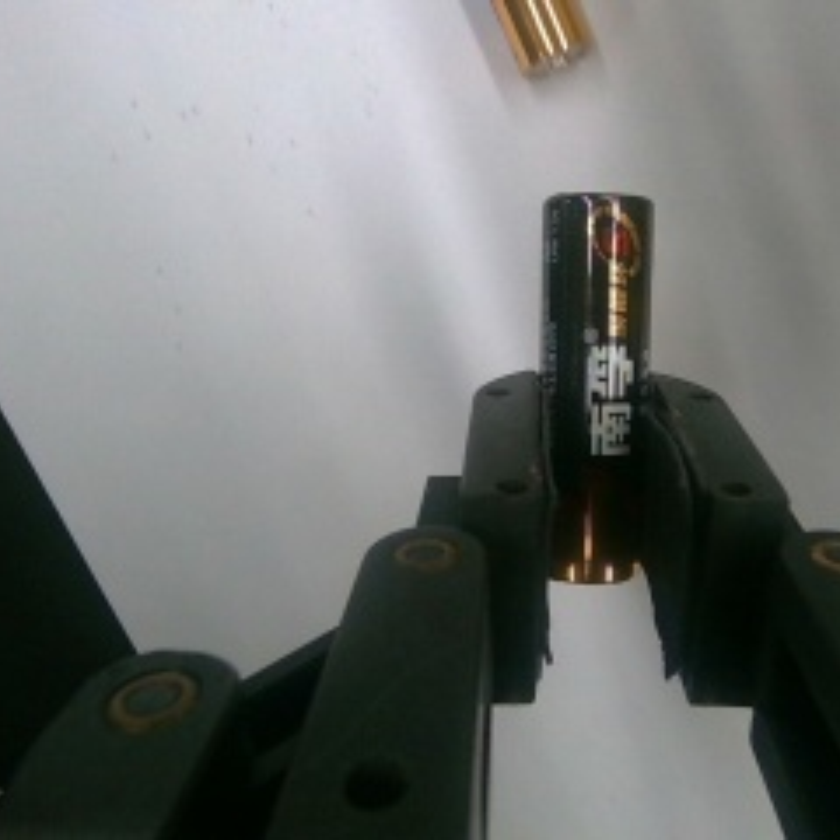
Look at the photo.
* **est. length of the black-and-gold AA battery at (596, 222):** 5.2 centimeters.
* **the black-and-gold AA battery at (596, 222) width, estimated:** 1.4 centimeters.
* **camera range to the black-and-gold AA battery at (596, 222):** 9.7 centimeters.
